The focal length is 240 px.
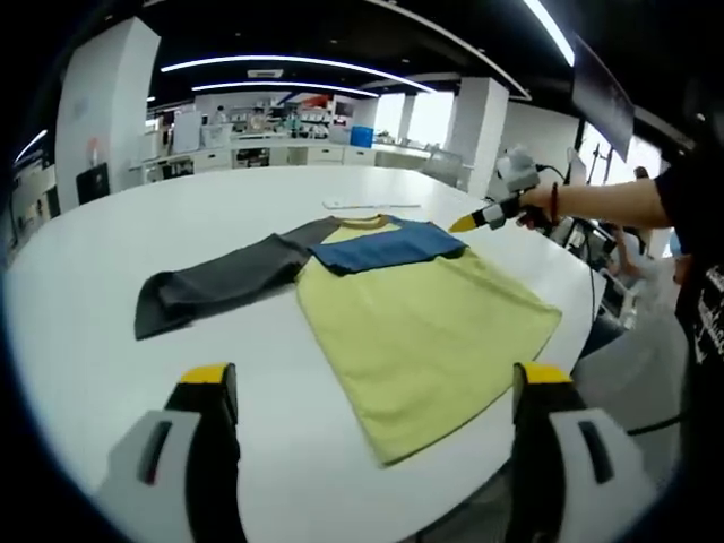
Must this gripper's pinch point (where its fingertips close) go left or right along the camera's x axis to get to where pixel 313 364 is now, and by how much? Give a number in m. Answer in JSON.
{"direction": "left", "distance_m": 0.053}

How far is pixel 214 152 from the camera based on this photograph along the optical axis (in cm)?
170.1

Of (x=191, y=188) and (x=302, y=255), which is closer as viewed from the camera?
(x=302, y=255)

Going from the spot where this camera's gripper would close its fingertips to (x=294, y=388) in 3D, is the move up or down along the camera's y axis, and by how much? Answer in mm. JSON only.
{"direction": "down", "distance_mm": 58}

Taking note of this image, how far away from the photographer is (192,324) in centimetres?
21.0

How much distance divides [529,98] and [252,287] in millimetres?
5956

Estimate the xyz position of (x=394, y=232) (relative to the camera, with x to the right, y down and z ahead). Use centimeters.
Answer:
(4.4, -6.9, 48.6)

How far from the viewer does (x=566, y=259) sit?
579 millimetres

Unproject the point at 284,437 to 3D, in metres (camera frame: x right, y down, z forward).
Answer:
(-0.069, 0.134, 0.142)

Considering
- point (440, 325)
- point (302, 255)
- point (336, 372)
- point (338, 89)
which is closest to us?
point (336, 372)

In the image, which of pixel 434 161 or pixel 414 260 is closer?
pixel 414 260

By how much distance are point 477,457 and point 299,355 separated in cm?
19.4

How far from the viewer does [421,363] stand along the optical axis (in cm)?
22.7

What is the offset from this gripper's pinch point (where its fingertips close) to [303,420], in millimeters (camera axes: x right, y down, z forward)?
(-54, 75, 34)

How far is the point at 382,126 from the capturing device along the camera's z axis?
250.22 inches

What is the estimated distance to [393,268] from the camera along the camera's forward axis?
37.3 centimetres

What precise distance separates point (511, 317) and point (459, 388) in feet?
0.547

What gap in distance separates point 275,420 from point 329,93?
7.764 metres

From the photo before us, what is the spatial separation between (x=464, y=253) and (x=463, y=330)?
222 mm

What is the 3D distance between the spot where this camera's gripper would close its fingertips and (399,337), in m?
0.137

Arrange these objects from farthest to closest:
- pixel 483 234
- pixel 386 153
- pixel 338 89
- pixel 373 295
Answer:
pixel 338 89 → pixel 386 153 → pixel 483 234 → pixel 373 295

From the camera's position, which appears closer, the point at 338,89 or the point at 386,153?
the point at 386,153

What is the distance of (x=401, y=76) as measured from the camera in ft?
14.788

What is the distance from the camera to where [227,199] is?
555 millimetres

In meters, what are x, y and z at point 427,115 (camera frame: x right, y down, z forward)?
(1.448, -4.008, 5.338)

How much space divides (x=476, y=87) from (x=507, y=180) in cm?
498.3

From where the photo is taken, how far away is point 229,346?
0.202m
